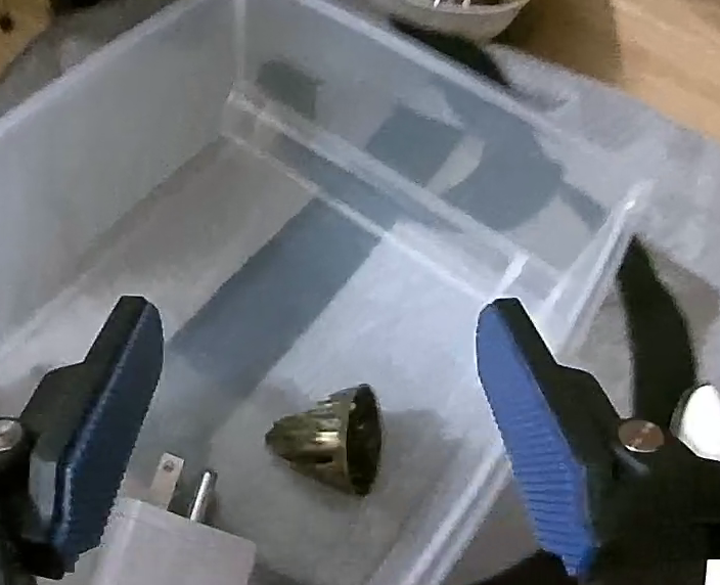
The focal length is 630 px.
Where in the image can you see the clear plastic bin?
(6, 186)

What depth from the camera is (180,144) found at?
23.2 cm

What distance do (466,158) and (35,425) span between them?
0.537 feet

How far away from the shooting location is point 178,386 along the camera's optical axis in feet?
0.657

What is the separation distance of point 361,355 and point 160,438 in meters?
0.072

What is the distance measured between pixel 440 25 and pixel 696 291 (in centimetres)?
17.2

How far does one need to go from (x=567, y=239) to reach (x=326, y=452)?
0.340ft

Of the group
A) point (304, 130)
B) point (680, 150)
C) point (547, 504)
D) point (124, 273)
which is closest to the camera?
point (547, 504)

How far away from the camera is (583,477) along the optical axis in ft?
0.244

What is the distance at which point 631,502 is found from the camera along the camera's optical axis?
70mm

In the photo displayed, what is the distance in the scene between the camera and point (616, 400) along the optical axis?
0.220 metres

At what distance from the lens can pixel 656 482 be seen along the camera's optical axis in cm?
7.2

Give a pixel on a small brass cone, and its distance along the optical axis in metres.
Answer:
(328, 442), 0.173 metres

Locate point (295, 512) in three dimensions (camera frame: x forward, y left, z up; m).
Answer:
(0.186, 0.019, -0.069)

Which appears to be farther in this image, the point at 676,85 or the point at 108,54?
the point at 676,85

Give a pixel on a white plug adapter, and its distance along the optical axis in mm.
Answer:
[170, 565], 140 mm

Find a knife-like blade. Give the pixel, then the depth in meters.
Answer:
(702,432), 0.199 meters

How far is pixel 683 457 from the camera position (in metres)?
0.075

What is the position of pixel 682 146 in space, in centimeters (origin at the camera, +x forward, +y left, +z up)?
(29.1, -16.8, 6.7)

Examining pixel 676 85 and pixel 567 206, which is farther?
pixel 676 85

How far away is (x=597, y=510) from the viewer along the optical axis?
0.069m
